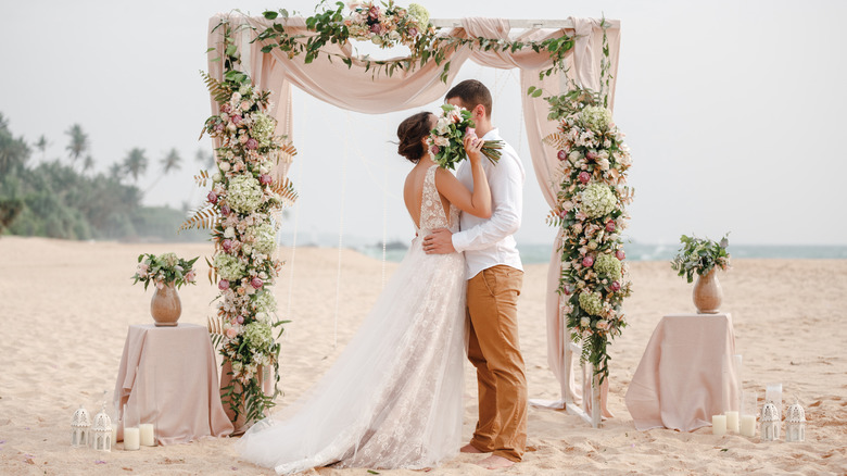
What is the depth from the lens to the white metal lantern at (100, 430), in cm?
454.3
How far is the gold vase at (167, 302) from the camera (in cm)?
494.1
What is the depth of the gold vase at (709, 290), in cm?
513.7
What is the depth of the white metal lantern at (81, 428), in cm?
459.4
